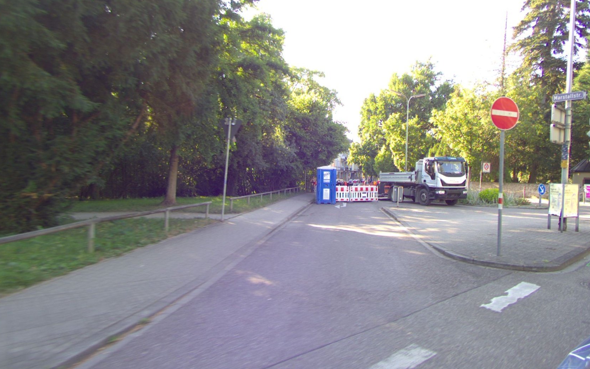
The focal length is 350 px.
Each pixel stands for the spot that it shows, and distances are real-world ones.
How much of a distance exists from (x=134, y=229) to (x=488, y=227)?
30.8ft

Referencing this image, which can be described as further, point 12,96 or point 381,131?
point 381,131

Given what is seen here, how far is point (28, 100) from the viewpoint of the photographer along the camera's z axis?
722 centimetres

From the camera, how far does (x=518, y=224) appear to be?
10.3 metres

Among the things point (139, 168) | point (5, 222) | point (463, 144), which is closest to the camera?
point (5, 222)

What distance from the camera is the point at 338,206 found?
1915 cm

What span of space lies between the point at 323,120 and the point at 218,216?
834 inches

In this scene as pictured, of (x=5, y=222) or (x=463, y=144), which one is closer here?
(x=5, y=222)

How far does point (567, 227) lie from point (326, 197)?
1347 centimetres

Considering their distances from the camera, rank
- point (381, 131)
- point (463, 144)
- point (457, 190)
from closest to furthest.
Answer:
1. point (457, 190)
2. point (463, 144)
3. point (381, 131)

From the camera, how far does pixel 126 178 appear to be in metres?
25.0

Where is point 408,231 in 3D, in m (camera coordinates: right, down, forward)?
(3.19, 1.25, 9.84)

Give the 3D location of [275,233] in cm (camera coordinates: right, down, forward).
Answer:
(-54, 127, 964)

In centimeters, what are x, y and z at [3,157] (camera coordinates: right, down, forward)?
(-608, -53, 739)

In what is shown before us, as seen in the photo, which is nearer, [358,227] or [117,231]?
[117,231]

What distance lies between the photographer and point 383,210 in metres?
16.3

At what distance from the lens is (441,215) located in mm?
13268

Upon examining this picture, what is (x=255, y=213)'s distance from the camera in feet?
44.0

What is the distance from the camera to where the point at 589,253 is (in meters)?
7.01

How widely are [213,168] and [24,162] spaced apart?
20.9 meters

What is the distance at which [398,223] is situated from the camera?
453 inches

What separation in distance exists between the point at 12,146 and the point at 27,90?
4.41 ft

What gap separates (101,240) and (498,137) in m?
34.3
